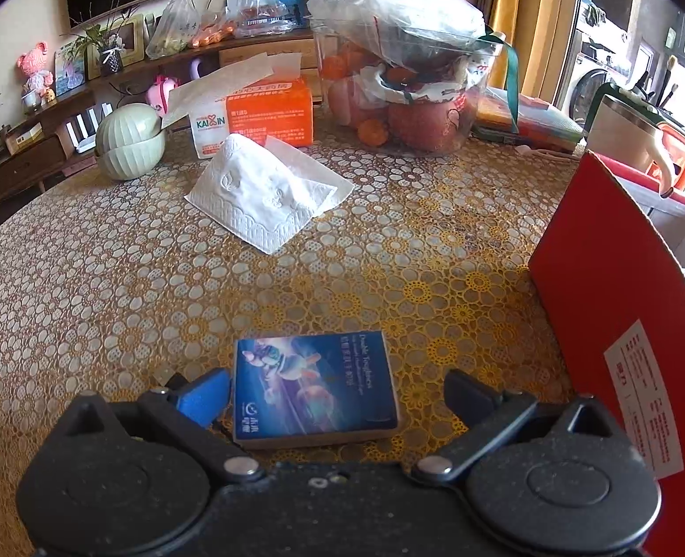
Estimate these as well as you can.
Operator: Find the small blue pack. Give the pixel, then the depth in centimeters.
Robot: 315,390, 13.7 cm
Operator: Can you see an orange tissue pack? Write 1 for yes and 0 for no.
Robot: 1
Operator: Where in the image do you see a folded white napkin, and how far from the camera (in centimeters)?
Robot: 267,196, 25.8 cm
